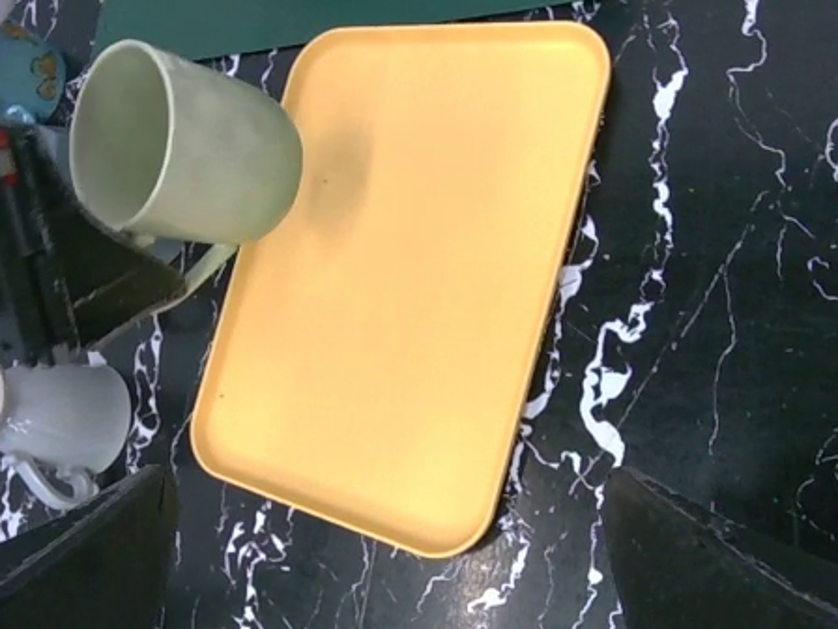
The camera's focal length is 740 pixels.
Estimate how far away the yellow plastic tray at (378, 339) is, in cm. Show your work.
Real size ≈ 30.8 cm
Edges: (328, 519), (463, 25)
Apparent size = √((463 - 328)² + (519 - 25)²) = 512 px
Depth = focal length × real size / apparent size = 740 × 30.8 / 512 = 44.5 cm
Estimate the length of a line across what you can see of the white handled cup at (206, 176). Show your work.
Real size ≈ 11.5 cm
Edges: (86, 81), (272, 228)
Apparent size = √((272 - 86)² + (228 - 81)²) = 237 px
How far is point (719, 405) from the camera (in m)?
0.350
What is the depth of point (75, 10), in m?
0.648
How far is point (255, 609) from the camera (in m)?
0.459
